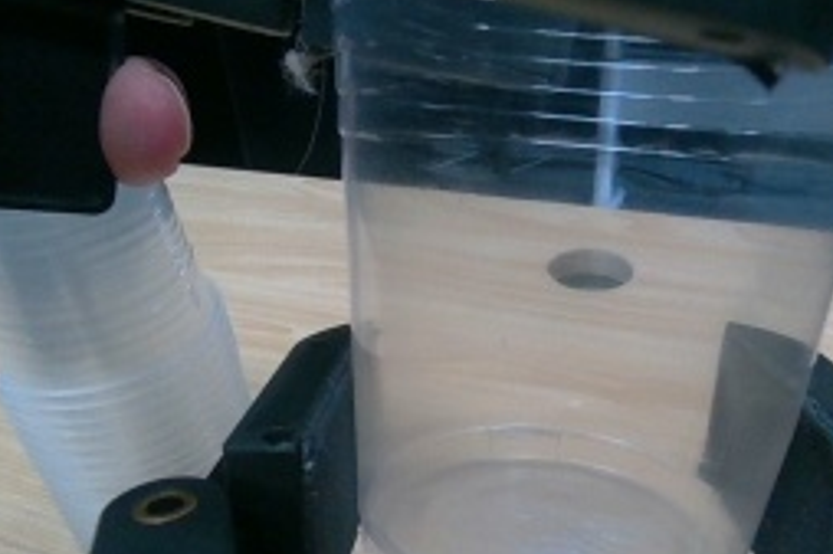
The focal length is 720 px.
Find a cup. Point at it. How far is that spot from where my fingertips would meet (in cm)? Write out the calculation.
Where the fingertips would meet: at (530, 388), depth ≈ 11.2 cm
Cup: at (552, 250), depth ≈ 6.2 cm
Ahead = object depth − fingertip depth = 6.2 − 11.2 = -5.0 cm
Right of the fingertips ≈ -0.2 cm
Down from the fingertips ≈ -1.5 cm
Total distance = √(ahead² + right² + down²) = √((-5.0)² + (-0.2)² + (-1.5)²) = 5.2 cm
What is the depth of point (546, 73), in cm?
5.5
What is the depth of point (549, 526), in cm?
7.4
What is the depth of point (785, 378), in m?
0.071
